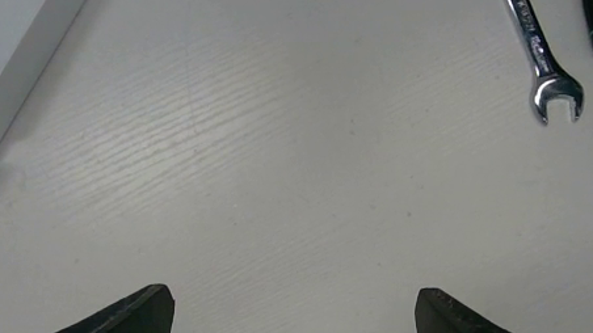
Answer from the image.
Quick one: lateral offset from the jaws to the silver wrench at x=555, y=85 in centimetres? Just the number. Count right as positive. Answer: +16.8
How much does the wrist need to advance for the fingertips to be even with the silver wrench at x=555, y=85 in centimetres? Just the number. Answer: 21.6
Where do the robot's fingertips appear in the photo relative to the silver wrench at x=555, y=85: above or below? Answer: below
